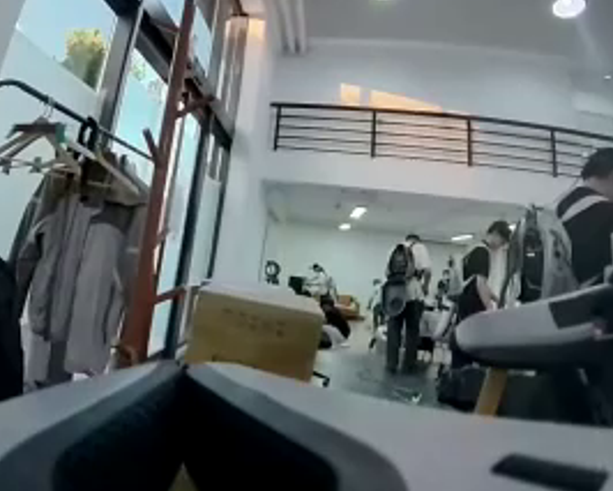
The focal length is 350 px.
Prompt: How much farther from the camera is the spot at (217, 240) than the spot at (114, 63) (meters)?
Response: 2.53 m

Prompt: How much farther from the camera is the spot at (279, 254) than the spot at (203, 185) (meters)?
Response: 2.19 m

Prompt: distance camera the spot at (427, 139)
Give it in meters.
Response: 5.20 m

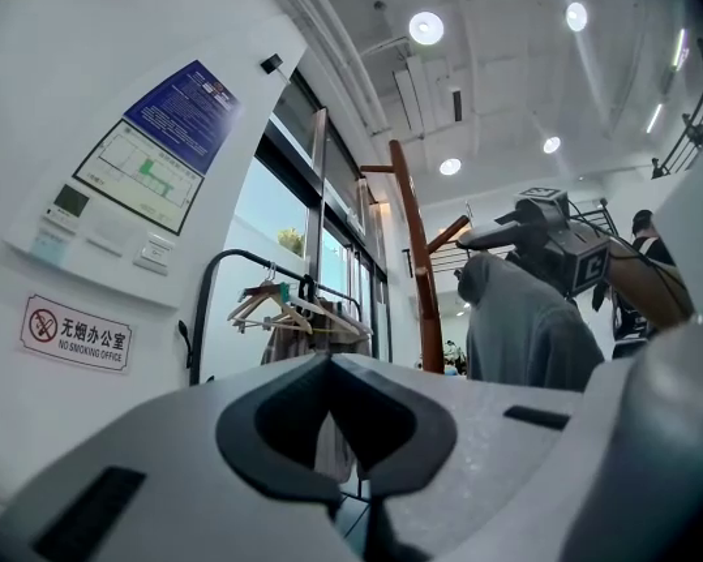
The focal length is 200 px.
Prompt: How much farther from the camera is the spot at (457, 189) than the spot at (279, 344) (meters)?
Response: 3.65 m

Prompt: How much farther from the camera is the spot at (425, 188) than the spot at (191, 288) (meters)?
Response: 4.33 m

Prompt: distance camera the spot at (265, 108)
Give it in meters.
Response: 0.70 m

